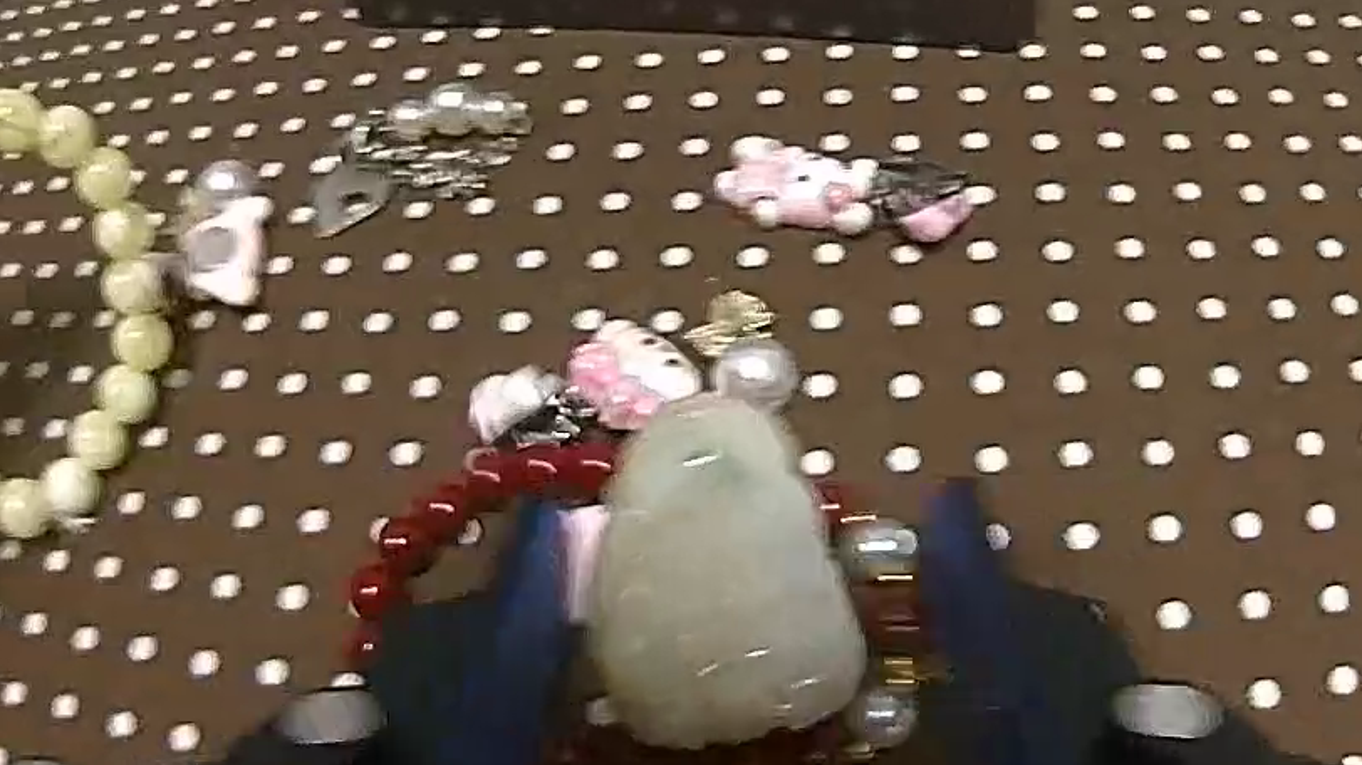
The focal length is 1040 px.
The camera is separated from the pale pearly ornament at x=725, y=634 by 4.0 inches.
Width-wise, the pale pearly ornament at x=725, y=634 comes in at 1.1 inches.
